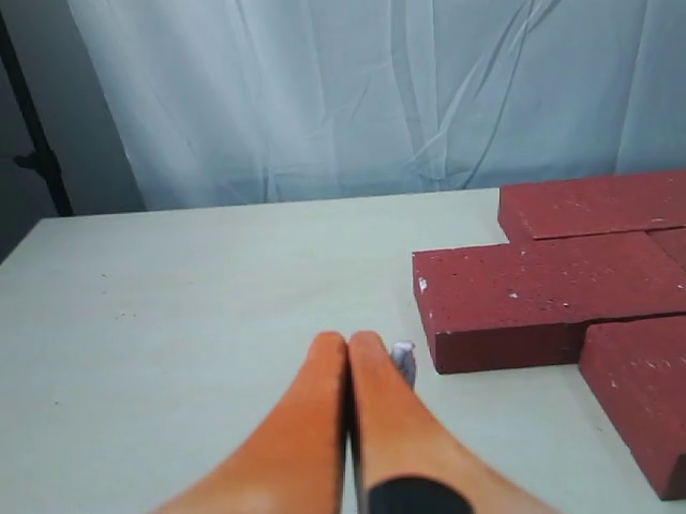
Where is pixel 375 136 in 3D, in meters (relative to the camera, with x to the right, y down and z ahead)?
(0.049, -0.135, 0.739)

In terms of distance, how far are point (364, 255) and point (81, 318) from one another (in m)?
0.315

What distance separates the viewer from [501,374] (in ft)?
1.510

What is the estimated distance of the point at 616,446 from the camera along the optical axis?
395mm

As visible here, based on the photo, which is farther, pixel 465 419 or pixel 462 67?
pixel 462 67

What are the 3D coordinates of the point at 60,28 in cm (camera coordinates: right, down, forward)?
(-34.8, -25.4, 66.1)

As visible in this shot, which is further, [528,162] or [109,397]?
[528,162]

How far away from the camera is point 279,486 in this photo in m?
0.063

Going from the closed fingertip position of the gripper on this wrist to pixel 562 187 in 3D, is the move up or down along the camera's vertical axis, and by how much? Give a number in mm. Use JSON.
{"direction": "up", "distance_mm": 86}

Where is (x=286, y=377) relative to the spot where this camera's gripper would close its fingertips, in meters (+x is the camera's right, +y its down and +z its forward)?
(-0.050, 0.097, 0.353)

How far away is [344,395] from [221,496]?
0.034m

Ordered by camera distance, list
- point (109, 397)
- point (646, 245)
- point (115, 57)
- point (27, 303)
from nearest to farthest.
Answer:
point (109, 397) → point (646, 245) → point (27, 303) → point (115, 57)

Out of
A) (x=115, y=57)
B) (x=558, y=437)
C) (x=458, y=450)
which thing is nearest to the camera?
(x=458, y=450)

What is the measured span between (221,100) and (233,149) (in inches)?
2.78

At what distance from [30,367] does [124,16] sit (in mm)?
419

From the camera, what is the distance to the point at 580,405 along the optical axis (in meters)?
0.428

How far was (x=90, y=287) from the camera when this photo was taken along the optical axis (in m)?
0.606

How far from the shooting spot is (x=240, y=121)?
0.723 m

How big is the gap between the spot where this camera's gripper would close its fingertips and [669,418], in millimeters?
330

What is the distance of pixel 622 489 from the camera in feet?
1.201

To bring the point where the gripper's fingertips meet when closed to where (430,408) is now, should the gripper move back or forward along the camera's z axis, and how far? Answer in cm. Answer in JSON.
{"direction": "forward", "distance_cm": 31.5}

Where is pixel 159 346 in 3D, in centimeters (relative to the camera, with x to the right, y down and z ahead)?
(-17.7, 11.1, 51.8)

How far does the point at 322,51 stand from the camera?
26.66 inches

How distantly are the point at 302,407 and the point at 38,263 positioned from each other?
2.220 feet

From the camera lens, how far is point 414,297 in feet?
1.819

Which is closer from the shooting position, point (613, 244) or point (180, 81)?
point (613, 244)

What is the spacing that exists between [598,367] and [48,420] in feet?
1.491
